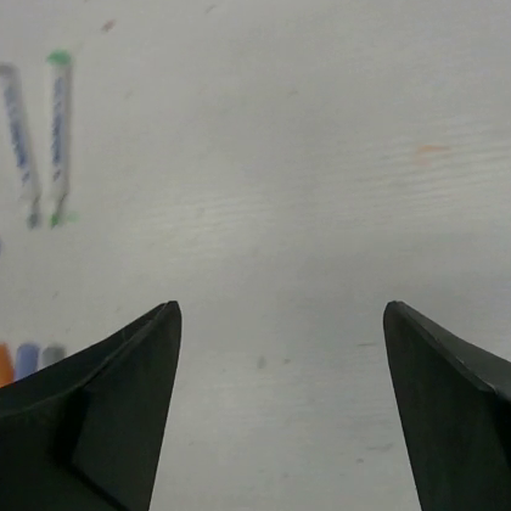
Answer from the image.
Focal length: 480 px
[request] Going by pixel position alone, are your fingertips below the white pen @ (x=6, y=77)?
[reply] Yes
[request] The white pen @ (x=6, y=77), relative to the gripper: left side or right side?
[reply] Left
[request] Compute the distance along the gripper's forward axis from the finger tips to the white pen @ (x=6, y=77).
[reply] 21.0 centimetres
